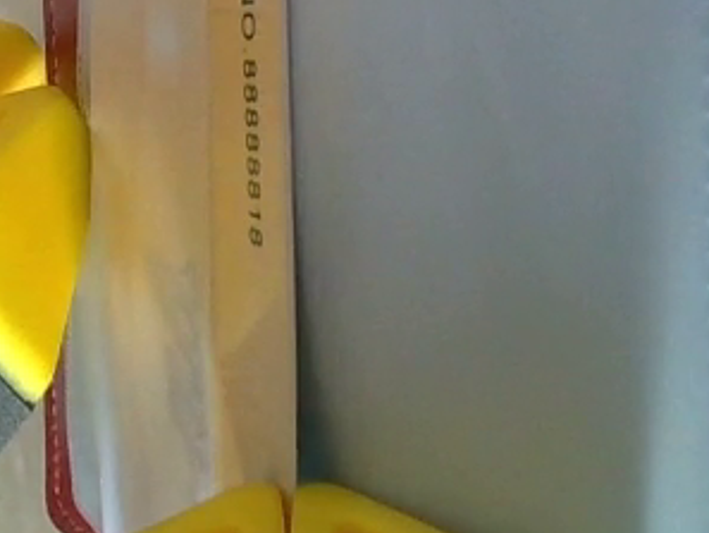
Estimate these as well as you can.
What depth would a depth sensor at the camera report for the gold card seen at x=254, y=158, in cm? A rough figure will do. about 10 cm
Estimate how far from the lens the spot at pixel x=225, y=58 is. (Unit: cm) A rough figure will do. about 10 cm
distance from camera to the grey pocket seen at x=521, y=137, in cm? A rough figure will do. about 7 cm
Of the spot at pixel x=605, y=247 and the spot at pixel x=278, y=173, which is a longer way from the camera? the spot at pixel x=278, y=173
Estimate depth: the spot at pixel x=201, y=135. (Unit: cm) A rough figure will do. about 10 cm
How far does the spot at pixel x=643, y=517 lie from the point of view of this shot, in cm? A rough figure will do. about 7 cm
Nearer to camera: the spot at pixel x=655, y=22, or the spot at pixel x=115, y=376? the spot at pixel x=655, y=22
